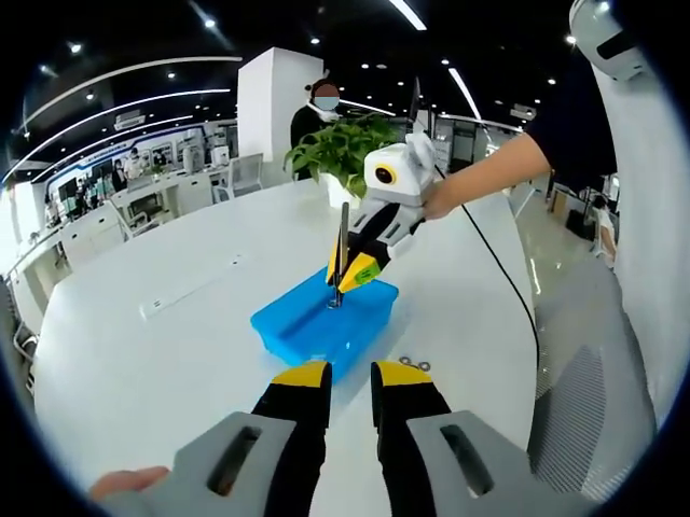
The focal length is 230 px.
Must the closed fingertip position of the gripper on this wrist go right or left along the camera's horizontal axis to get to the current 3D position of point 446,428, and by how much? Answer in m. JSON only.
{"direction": "right", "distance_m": 0.027}

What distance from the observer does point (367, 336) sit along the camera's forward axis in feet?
0.88

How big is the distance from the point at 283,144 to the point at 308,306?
10.552ft

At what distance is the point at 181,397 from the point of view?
0.18 m

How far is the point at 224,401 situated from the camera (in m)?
0.20

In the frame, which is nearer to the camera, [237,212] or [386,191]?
[386,191]

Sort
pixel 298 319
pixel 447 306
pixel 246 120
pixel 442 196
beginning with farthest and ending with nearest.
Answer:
pixel 246 120, pixel 447 306, pixel 298 319, pixel 442 196

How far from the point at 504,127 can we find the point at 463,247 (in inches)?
233.63

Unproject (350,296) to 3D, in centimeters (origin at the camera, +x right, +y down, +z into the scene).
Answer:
(0.2, 5.9, 36.5)

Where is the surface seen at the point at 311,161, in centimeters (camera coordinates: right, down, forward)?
(-12.0, -30.9, 66.0)

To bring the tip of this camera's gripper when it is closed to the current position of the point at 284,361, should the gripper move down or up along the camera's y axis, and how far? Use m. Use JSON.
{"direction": "down", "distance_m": 0.066}

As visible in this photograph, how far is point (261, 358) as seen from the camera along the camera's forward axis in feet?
0.85

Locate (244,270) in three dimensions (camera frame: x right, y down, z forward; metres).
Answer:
(-0.217, 0.023, 0.435)

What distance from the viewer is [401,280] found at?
16.53 inches

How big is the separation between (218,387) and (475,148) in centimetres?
637.6

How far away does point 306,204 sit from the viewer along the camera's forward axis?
0.85 m

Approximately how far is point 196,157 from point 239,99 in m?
1.25

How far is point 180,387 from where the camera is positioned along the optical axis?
194 millimetres

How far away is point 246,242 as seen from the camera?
0.55 metres

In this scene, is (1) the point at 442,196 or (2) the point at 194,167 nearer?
(1) the point at 442,196

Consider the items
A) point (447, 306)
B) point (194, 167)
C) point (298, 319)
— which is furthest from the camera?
point (194, 167)

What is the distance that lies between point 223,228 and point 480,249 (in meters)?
0.76

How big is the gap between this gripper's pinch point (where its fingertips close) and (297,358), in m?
0.12

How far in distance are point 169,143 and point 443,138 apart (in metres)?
6.94

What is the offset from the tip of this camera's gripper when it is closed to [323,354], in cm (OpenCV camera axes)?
(-3.6, 6.1, 15.2)

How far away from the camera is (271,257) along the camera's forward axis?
1.593 ft
